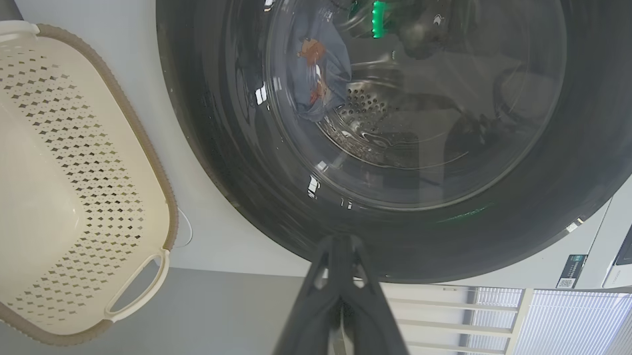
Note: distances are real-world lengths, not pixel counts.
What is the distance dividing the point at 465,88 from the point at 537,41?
75mm

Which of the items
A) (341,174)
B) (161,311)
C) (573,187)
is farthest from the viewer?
(161,311)

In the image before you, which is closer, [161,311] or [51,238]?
[51,238]

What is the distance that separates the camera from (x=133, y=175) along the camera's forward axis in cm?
44.2

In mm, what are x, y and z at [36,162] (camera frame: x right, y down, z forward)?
(-327, -18, 406)

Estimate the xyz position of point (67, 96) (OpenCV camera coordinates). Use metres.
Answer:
(-0.279, -0.092, 0.390)

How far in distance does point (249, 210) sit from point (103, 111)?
201 millimetres

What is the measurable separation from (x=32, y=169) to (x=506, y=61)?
0.535 meters

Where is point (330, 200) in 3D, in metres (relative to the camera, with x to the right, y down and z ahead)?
(0.018, 0.027, 0.390)

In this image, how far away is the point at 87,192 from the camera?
1.487 ft

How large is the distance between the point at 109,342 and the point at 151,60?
1.305 feet

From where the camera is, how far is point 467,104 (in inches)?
13.19

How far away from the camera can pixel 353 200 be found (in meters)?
0.390

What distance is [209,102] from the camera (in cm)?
35.5

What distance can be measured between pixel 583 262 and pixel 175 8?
53.7 cm

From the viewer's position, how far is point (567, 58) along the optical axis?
0.273 m

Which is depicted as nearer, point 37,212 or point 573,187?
point 573,187

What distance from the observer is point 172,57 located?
1.124 ft

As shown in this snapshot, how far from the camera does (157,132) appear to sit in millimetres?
425

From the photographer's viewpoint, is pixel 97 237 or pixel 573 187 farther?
pixel 97 237

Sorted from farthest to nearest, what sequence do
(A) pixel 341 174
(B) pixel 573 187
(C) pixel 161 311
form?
1. (C) pixel 161 311
2. (A) pixel 341 174
3. (B) pixel 573 187

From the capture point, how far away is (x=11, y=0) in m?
0.376

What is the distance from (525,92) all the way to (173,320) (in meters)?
0.661
